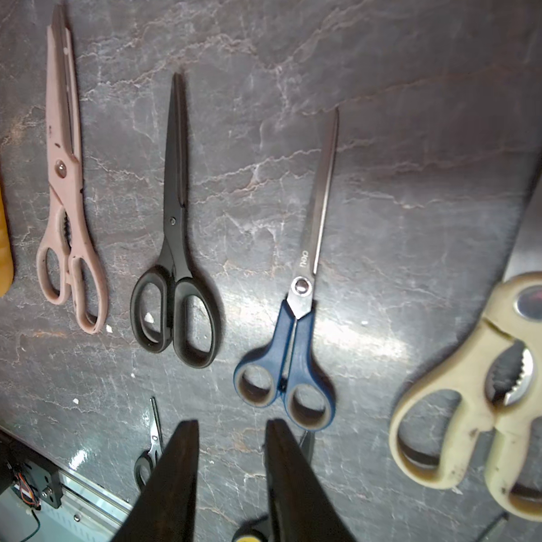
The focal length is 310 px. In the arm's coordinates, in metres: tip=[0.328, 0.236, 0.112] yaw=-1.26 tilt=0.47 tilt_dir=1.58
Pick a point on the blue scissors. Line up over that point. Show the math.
Blue scissors: at (264, 362)
Going straight down, the gripper lands at: (300, 310)
Error right in the picture ≈ -0.020 m
Error up in the picture ≈ -0.039 m
Picture right, in the arm's axes = (cos(yaw), sin(yaw)) = (cos(-1.26), sin(-1.26)) = (0.306, -0.952)
Picture up, in the arm's axes = (-sin(yaw), cos(yaw)) = (0.952, 0.306)
Move = error right · picture right + error up · picture up = -0.020 · (0.306, -0.952) + (-0.039) · (0.952, 0.306) = (-0.043, 0.007) m
New position = tip + move = (0.328, 0.236) + (-0.043, 0.007) = (0.285, 0.243) m
Length of the move = √((-0.043)² + 0.007²) = 0.044 m
Lined up to begin with (within 0.02 m)? 0.044 ≥ 0.02, so no
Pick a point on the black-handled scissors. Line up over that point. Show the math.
Black-handled scissors: at (170, 275)
Going straight down, the gripper lands at: (300, 310)
Error right in the picture ≈ -0.089 m
Error up in the picture ≈ 0.005 m
Picture right, in the arm's axes = (cos(yaw), sin(yaw)) = (cos(-1.26), sin(-1.26)) = (0.306, -0.952)
Picture up, in the arm's axes = (-sin(yaw), cos(yaw)) = (0.952, 0.306)
Move = error right · picture right + error up · picture up = -0.089 · (0.306, -0.952) + 0.005 · (0.952, 0.306) = (-0.022, 0.086) m
New position = tip + move = (0.328, 0.236) + (-0.022, 0.086) = (0.306, 0.322) m
Length of the move = √((-0.022)² + 0.086²) = 0.089 m
Lined up to begin with (within 0.02 m)? 0.089 ≥ 0.02, so no
